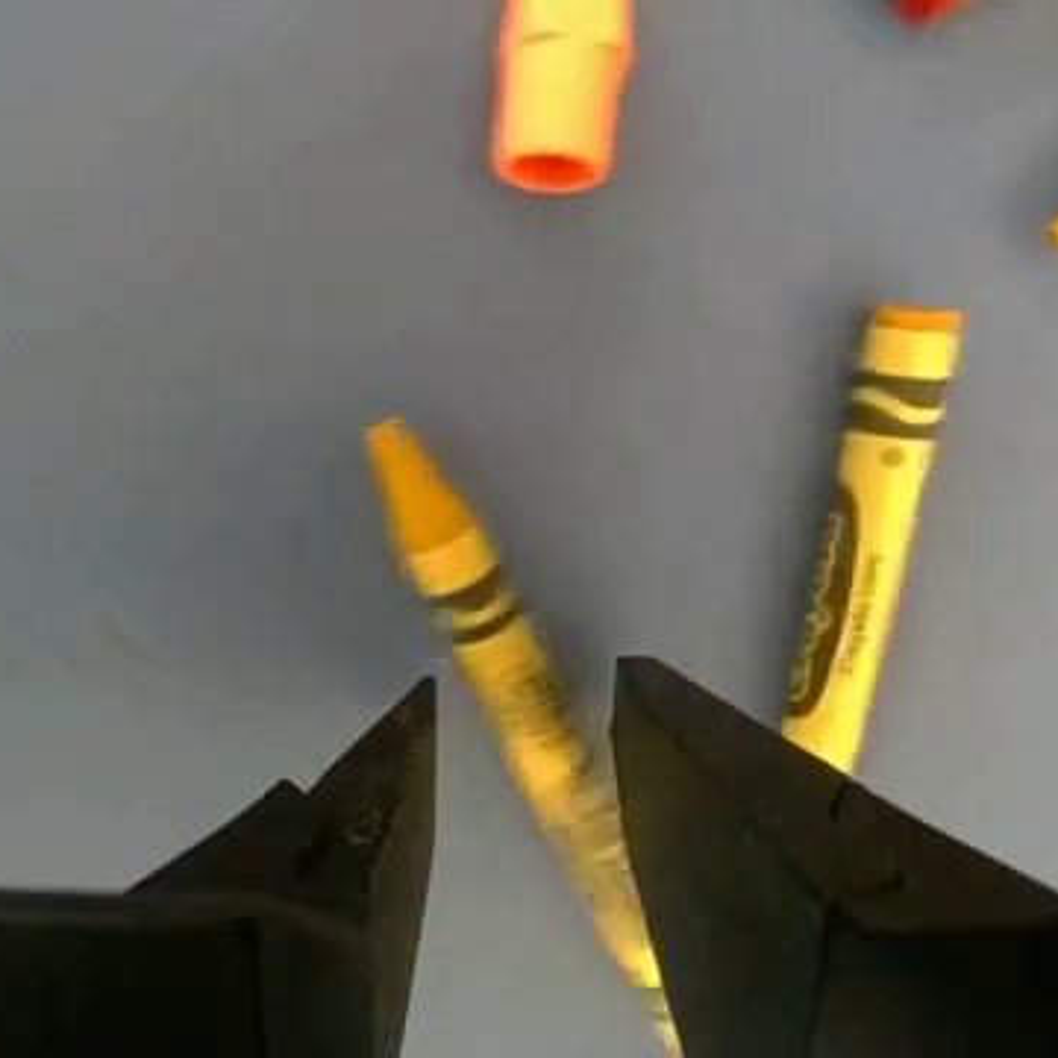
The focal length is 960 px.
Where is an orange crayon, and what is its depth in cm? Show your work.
Pixel: (565, 45)
Edges: (498, 91), (619, 99)
Span in the image = √((619 - 498)² + (99 - 91)²) = 121 px
Physical span ≈ 1.1 cm
Depth = focal length × physical span / span in the image = 960 × 1.1 / 121 = 8.7 cm
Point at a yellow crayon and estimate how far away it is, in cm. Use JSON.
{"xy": [912, 342], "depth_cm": 9.9}
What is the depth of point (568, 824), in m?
0.12
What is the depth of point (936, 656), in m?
0.12
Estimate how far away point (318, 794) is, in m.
0.07
